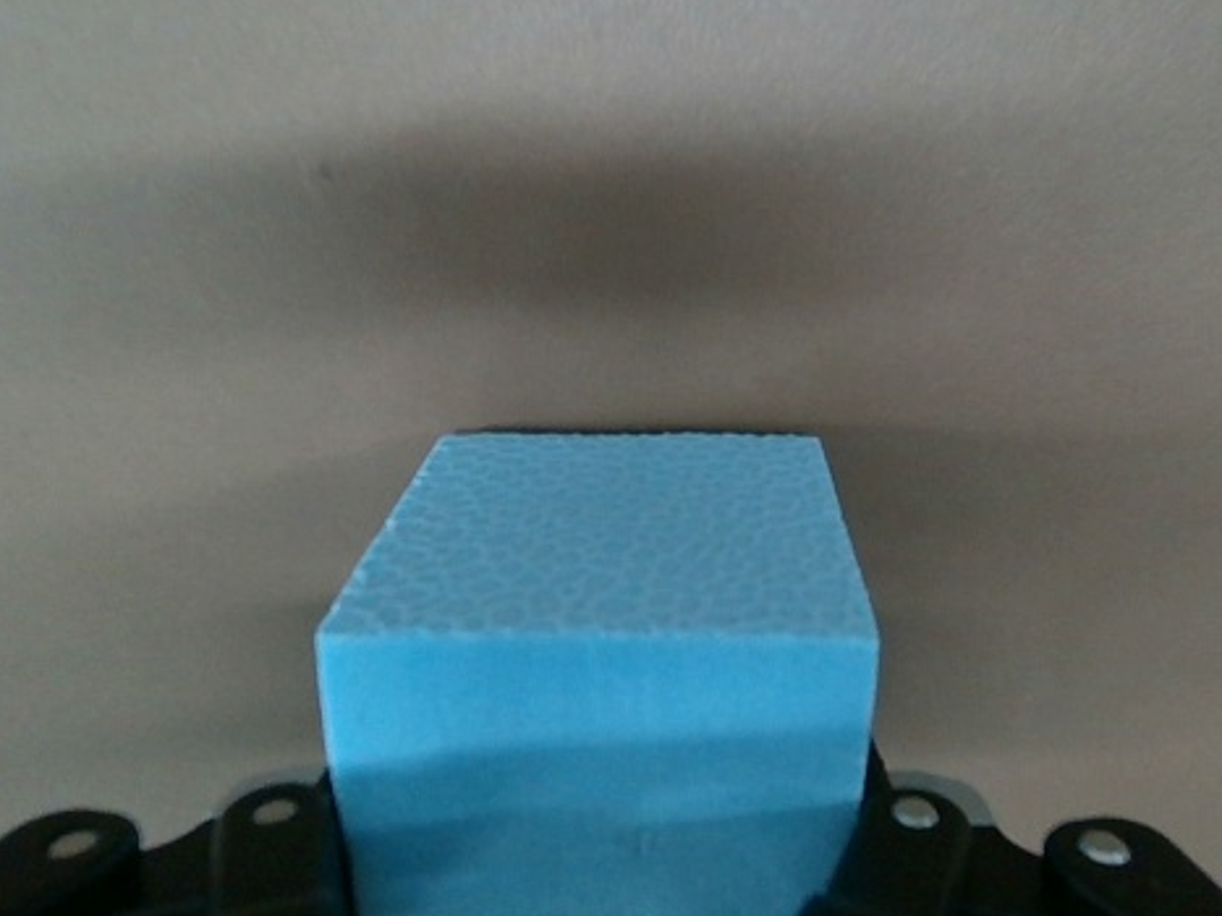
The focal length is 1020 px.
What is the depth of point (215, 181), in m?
0.146
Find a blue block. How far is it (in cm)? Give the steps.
Position in the image: (600, 647)
Edge pixels: (320, 690), (872, 690)
Span in pixels = 872 − 320 = 552 px
Real span ≈ 6.0 cm
Depth = focal length × real span / span in pixels = 1020 × 6.0 / 552 = 11.1 cm
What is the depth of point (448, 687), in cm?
11.0
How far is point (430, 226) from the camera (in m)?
0.149
